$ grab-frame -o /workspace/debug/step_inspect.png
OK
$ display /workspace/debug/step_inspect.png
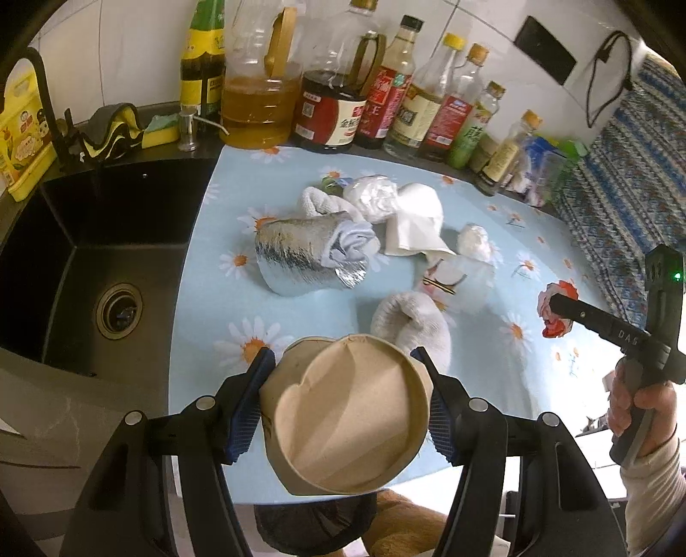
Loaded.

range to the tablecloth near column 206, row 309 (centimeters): 20.6
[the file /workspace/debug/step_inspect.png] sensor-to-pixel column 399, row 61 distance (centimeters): 27.3
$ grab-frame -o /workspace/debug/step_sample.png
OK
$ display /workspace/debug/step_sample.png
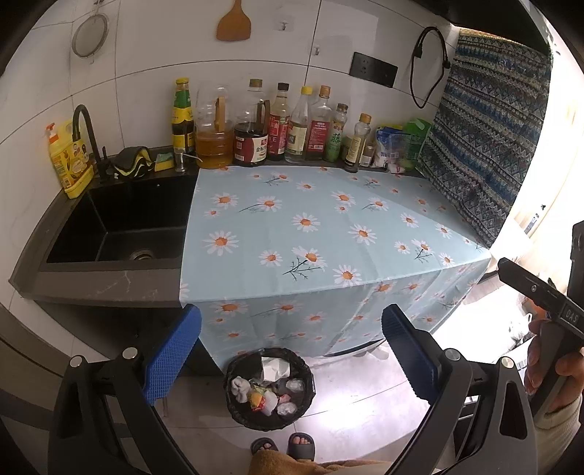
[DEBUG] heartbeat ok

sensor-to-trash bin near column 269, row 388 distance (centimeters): 58.5
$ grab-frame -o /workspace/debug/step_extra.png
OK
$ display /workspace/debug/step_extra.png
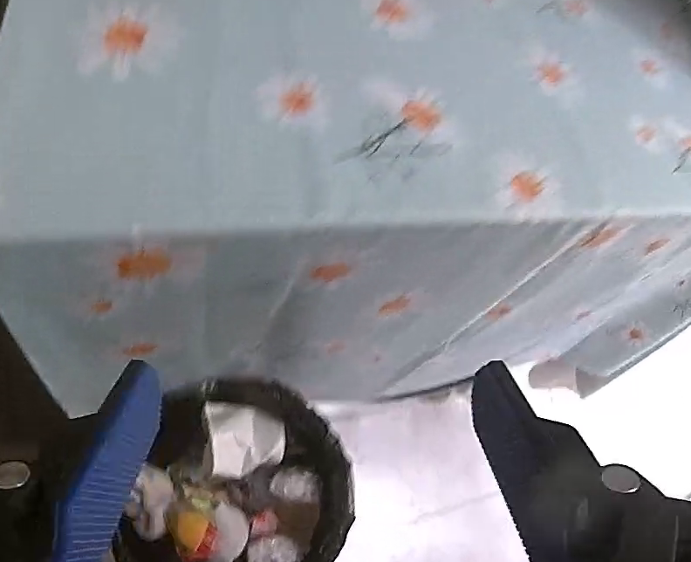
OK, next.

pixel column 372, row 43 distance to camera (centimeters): 31.8
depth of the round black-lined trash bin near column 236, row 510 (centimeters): 53.6
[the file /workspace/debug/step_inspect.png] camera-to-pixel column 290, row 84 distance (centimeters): 27.7
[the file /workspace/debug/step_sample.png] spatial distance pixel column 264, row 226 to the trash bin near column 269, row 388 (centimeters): 49.1
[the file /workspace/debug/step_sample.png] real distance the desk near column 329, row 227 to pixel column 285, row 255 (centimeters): 13.2
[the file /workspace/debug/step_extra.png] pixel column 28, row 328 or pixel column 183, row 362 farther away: pixel column 183, row 362
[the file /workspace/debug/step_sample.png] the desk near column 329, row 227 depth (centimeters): 49.5
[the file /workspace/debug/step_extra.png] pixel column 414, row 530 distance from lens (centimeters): 107.1
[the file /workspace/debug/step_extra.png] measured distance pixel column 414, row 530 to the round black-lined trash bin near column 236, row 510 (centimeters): 66.3
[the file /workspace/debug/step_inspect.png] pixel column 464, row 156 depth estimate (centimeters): 44.3
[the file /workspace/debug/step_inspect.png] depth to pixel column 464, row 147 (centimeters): 42.6
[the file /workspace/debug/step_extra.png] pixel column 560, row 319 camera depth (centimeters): 57.5
